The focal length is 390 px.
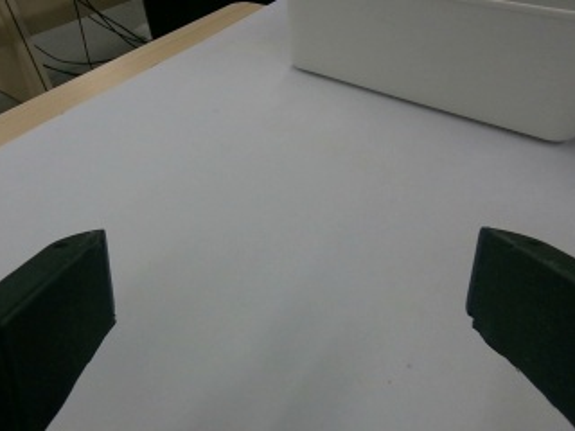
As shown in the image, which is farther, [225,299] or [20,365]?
[225,299]

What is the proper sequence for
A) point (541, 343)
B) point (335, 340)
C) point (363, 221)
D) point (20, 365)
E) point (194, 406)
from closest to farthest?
point (20, 365) < point (541, 343) < point (194, 406) < point (335, 340) < point (363, 221)

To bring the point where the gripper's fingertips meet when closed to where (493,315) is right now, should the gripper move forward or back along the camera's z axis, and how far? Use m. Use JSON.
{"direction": "back", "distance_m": 0.022}

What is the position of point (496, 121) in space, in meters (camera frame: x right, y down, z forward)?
(0.170, -0.077, 0.329)

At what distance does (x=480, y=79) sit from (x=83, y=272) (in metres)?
0.33

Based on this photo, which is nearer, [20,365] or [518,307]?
[20,365]

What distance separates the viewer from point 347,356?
198mm

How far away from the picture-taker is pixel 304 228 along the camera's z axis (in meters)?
0.26

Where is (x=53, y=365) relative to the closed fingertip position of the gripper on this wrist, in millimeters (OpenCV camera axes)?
(-43, 20, -47)

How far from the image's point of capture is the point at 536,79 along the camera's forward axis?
0.29m

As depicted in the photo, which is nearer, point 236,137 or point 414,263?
point 414,263

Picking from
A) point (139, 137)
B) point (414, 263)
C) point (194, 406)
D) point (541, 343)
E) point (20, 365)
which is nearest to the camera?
point (20, 365)

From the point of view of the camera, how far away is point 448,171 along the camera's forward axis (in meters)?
0.30

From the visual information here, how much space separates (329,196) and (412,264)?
7.4 centimetres

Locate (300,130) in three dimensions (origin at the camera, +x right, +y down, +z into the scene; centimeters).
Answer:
(1.1, -7.4, 34.0)

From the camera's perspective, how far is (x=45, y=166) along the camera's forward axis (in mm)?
299

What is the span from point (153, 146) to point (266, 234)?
5.45 inches

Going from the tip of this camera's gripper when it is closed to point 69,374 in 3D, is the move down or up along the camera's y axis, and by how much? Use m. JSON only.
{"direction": "down", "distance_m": 0.023}

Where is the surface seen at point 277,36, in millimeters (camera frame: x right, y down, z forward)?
(-13, -224, 488)

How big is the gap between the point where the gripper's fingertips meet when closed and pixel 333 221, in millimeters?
153

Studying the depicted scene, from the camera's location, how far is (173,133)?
1.095 ft

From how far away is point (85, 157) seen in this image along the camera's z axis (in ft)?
1.01

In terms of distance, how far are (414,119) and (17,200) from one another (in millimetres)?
328

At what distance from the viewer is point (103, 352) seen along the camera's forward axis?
0.631ft

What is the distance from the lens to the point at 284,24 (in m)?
0.52

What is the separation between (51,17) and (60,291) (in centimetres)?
175.1

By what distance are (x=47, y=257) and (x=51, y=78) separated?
2.09 metres
